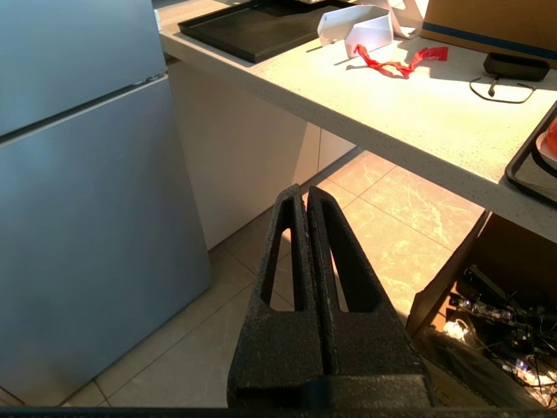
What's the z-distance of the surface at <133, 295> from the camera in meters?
1.04 m
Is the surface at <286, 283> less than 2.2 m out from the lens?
Yes
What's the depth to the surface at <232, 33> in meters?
0.78 m
